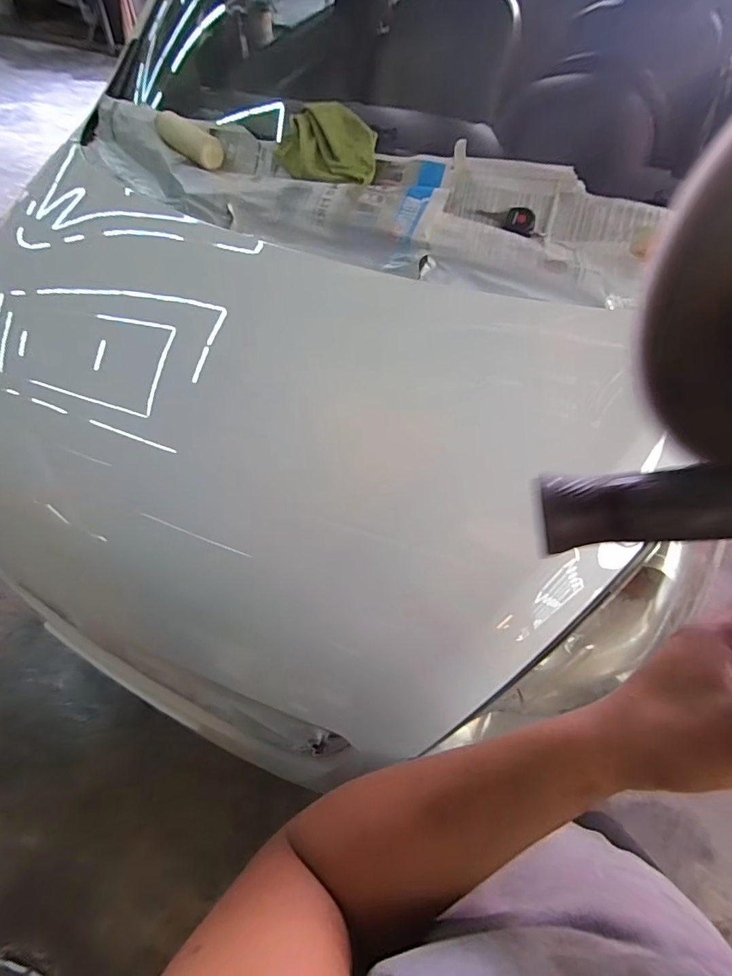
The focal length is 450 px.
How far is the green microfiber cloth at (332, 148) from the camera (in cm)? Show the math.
Edge pixels: (277, 145), (376, 144)
True span ≈ 17.2 cm
Span in pixels = √((376 - 277)² + (145 - 144)²) = 99 px
Distance from the camera = focal length · true span / span in pixels = 450 · 17.2 / 99 = 78.2 cm
